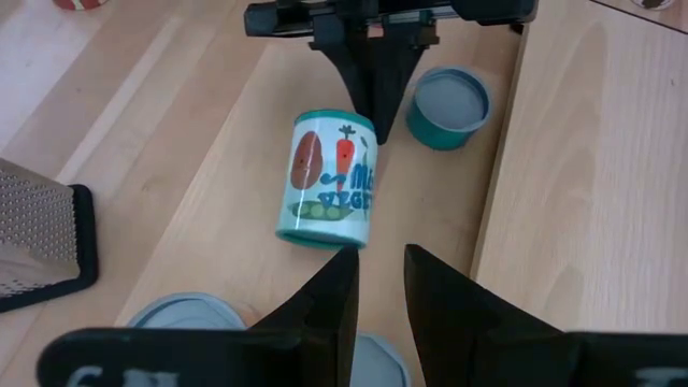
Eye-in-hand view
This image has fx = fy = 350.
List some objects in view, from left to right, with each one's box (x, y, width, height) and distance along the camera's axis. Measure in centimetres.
- wooden board: [0, 0, 520, 386]; 28.7 cm
- metal grater: [0, 159, 82, 146]; 20.2 cm
- grey round lid: [128, 292, 118, 38]; 16.8 cm
- grey round lid: [350, 333, 61, 54]; 21.9 cm
- teal round container: [406, 67, 85, 83]; 28.6 cm
- grey round lid: [415, 68, 75, 62]; 28.9 cm
- wooden board: [473, 0, 215, 333]; 24.3 cm

